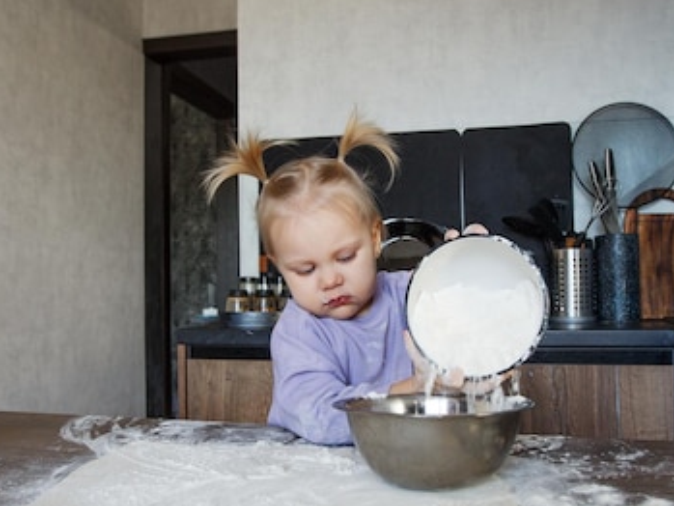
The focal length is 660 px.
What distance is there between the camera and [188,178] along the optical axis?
16.8 feet

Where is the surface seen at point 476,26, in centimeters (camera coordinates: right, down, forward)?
(43, -70, 202)

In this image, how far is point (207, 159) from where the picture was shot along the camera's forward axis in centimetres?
514

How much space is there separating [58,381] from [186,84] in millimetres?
1815

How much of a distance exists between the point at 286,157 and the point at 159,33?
63.8 inches

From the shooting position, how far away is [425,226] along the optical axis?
1.98 m

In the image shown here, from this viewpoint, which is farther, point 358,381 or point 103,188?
point 103,188

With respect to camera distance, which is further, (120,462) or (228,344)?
(228,344)

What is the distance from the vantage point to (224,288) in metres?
4.31

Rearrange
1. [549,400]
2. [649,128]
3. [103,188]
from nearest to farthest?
[549,400] → [649,128] → [103,188]

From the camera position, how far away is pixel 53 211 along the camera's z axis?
2.73 metres

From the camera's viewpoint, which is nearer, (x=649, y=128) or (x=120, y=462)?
(x=120, y=462)

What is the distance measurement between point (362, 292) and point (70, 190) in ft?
7.05

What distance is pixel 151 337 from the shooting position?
3331 mm

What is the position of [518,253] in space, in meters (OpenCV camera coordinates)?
(0.23, 0.00, 0.80)

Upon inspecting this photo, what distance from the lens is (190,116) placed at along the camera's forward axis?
16.7 ft

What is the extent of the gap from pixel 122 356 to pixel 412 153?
1814 mm

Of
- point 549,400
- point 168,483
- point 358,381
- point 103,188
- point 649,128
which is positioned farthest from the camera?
point 103,188

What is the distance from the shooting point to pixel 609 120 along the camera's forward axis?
1885 mm

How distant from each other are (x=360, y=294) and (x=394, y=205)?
104 cm

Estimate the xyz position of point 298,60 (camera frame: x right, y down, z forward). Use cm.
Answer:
(-12, -63, 219)

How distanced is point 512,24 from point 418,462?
172 centimetres

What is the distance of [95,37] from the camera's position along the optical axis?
303 centimetres
